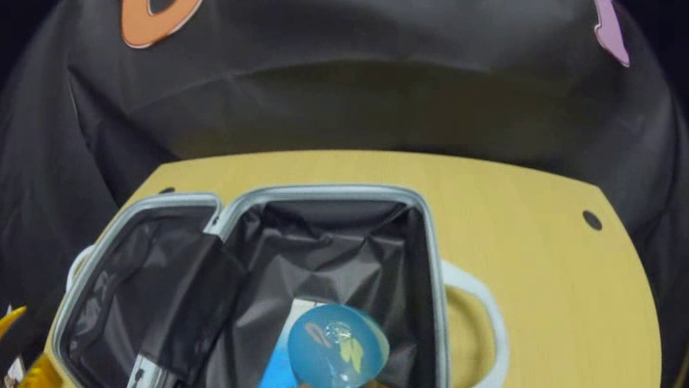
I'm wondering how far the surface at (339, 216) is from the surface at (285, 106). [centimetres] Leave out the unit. 32.0
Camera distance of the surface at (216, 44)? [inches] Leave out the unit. 18.8
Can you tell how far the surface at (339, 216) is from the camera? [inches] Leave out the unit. 14.2
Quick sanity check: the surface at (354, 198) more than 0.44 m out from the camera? No
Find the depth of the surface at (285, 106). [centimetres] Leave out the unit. 56.4
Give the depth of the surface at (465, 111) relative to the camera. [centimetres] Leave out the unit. 49.1
